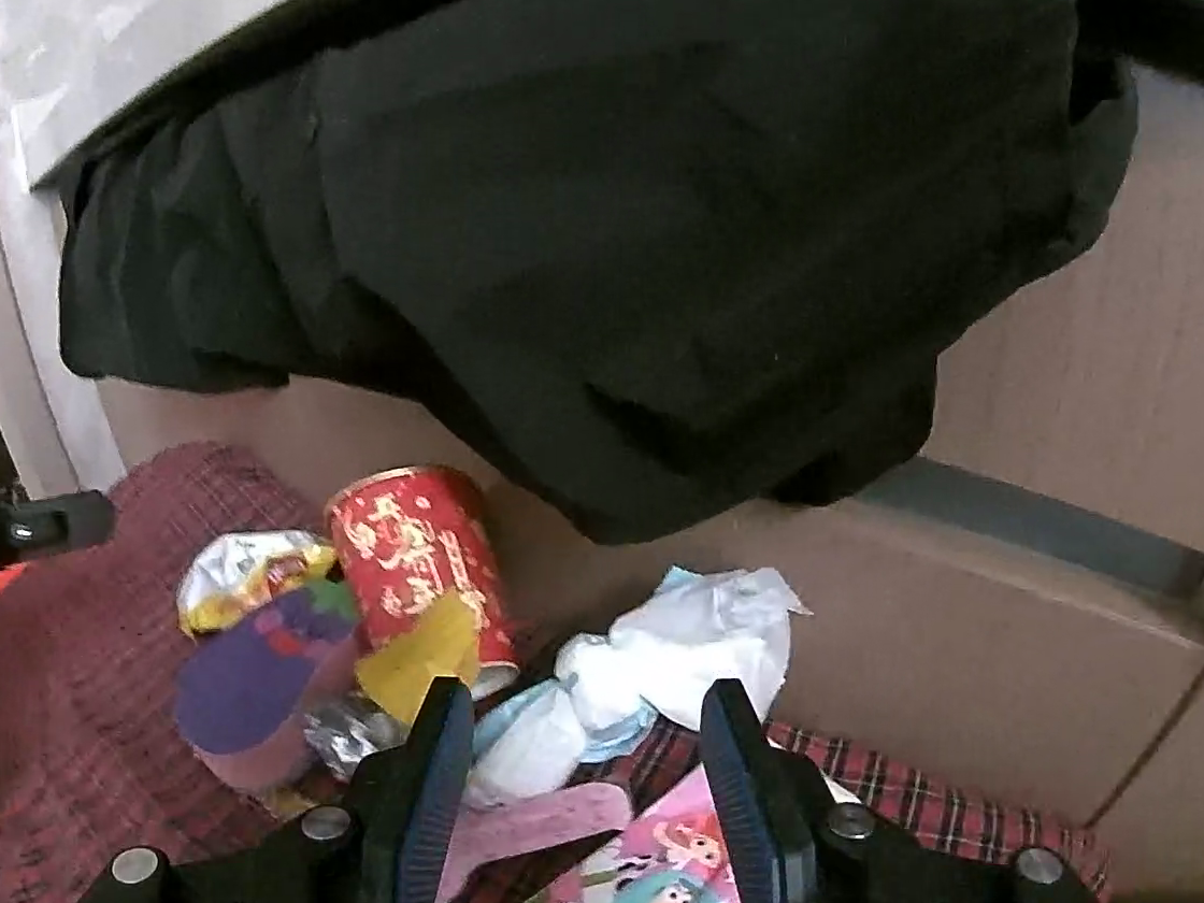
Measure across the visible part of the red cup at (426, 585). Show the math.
Real size ≈ 5.6 cm
Endpoints: (358, 601), (496, 570)
Size in pixels = √((496 − 358)² + (601 − 570)²) = 141 px
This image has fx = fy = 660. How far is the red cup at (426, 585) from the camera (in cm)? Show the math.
Distance from the camera = focal length × real size ÷ size in pixels = 660 × 5.6 ÷ 141 = 26.2 cm
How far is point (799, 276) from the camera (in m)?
0.121
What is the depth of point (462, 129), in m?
0.159
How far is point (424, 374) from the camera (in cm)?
20.9
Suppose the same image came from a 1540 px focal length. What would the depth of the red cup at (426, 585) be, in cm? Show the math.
Distance from the camera = focal length × real size ÷ size in pixels = 1540 × 5.6 ÷ 141 = 61.2 cm
